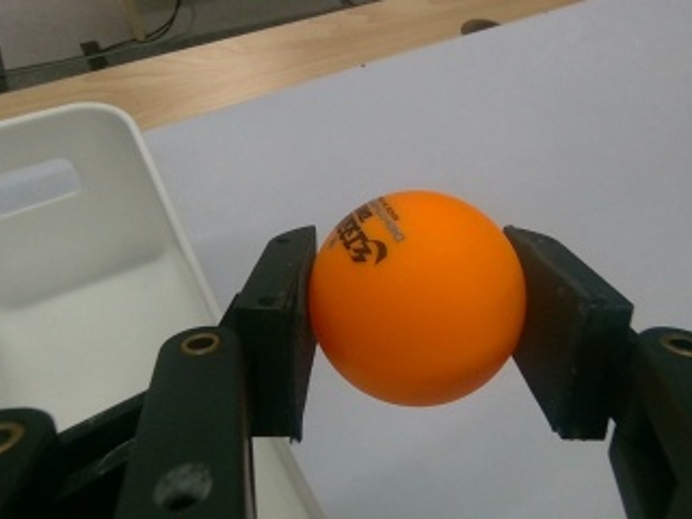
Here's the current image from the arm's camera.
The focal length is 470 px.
camera-to-spot at pixel <440, 107> minus camera-to-spot at pixel <563, 448>?
A) 86 millimetres
B) 129 millimetres

B

I'd like the distance from the camera to the spot at pixel <264, 126>.
A) 333 millimetres
B) 161 millimetres
C) 689 millimetres

A

Which is closer to the camera if you compare the spot at pixel <349, 202> and the spot at pixel <478, 44>?
A) the spot at pixel <478, 44>
B) the spot at pixel <349, 202>

B

